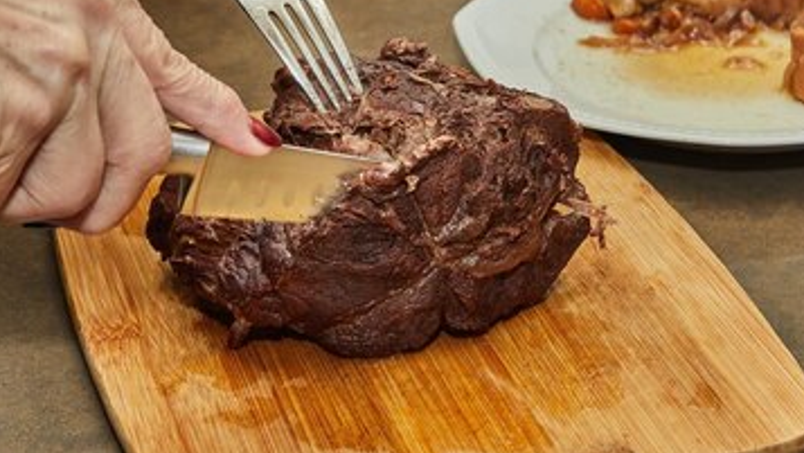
1. From where the camera stands, is the sliced meat @ (399, 217) or the white plate @ (712, 93) closer?
the sliced meat
2. Say how far the sliced meat @ (399, 217) is from the white plate @ (712, 93).
approx. 25 cm
3. Is the knife @ (224, 179) less than 200 cm out from the lens? Write 1 for yes and 0 for no.
1
4. How far does the silver fork @ (298, 28) lie from the point of view of this shot?
approx. 108 cm
5. The spot at (494, 411) is how far from the camera?
approx. 101 cm
